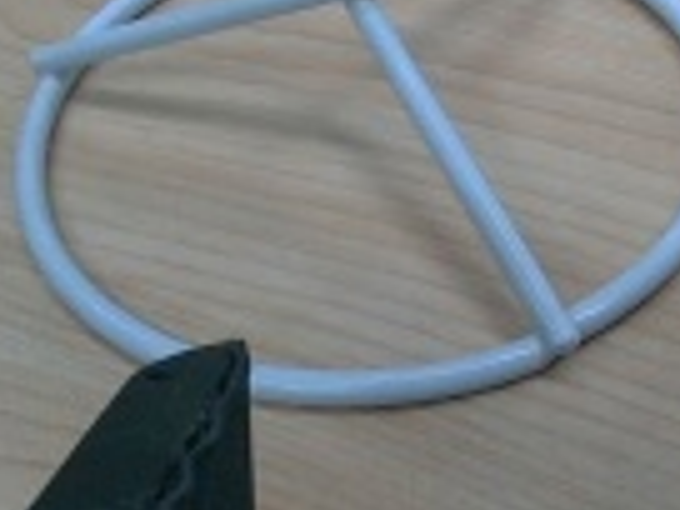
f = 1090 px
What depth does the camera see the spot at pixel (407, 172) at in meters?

0.203

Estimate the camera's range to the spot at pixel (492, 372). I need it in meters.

0.166

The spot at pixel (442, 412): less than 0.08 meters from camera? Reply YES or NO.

NO.

